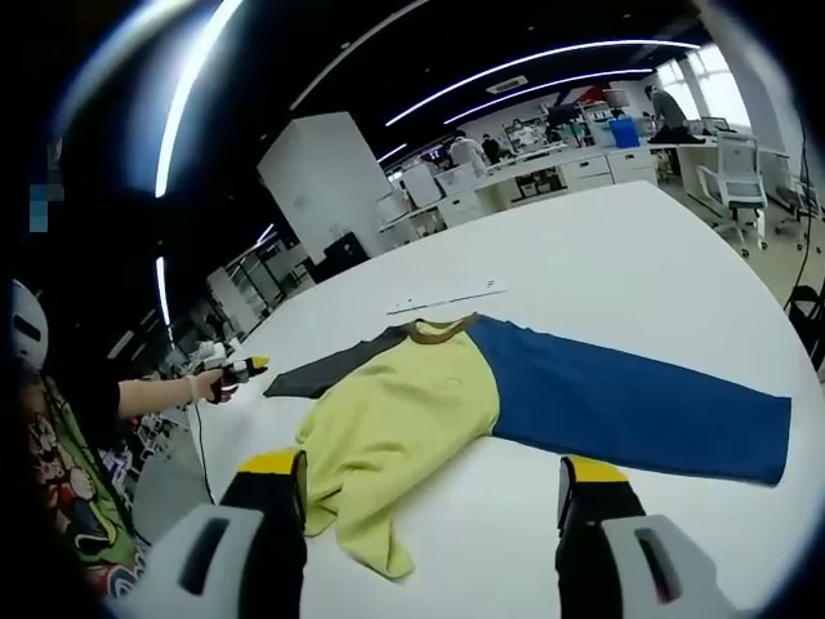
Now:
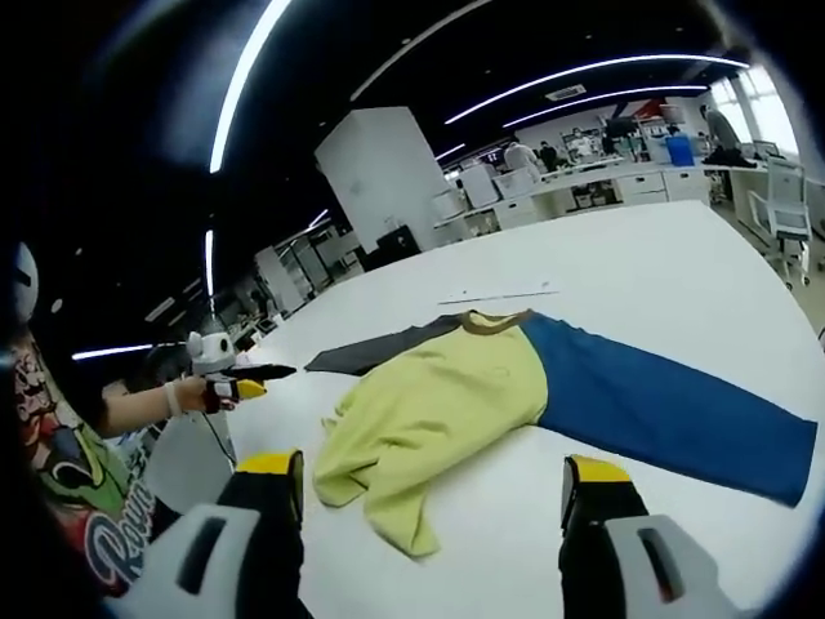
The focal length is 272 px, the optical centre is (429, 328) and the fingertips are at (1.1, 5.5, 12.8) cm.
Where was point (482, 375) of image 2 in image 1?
[434, 388]
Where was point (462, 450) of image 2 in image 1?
[423, 468]
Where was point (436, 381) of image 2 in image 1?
[389, 397]
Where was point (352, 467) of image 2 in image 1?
[319, 496]
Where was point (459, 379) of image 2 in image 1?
[412, 394]
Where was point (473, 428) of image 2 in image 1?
[431, 444]
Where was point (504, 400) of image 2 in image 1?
[458, 411]
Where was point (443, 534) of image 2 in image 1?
[415, 554]
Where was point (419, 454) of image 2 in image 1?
[382, 476]
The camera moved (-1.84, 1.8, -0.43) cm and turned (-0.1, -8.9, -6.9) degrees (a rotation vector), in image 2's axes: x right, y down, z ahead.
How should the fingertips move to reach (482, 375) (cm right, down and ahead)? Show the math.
Match in image 1: (434, 388)
Lens distortion: small
Corrected for the turn = (434, 388) rotated by (0.1, 8.9, 6.9) degrees = (469, 391)
Shift in y = 391 - 375 = 16 px
Pixels from centre = 391 - 328 = 63 px
Depth = (focal length · move down - pixels from centre · move ahead) / shift = (272 · 1.8 - 63 · (-0.43)) / 16 = (489.6 - (-27.09)) / 16 = 516.69 / 16 = 32.3 cm
Right of the camera ≈ 6.5 cm
Down from the camera ≈ 5.7 cm
From the fingertips = (right, down, depth) - fingertips = (6.5, 5.7, 32.3) - (1.1, 5.5, 12.8) = (5.4, 0.2, 19.5) cm
Between the fingers? no
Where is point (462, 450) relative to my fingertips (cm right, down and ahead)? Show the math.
Match in image 1: (423, 468)
Lens distortion: too large to triangulate
Depth by eye ≈ 23.1 cm
Right of the camera ≈ 3.0 cm
Down from the camera ≈ 11.2 cm
From the fingertips = (right, down, depth) - fingertips = (3.0, 11.2, 23.1) - (1.1, 5.5, 12.8) = (1.9, 5.7, 10.3) cm
Between the fingers? no
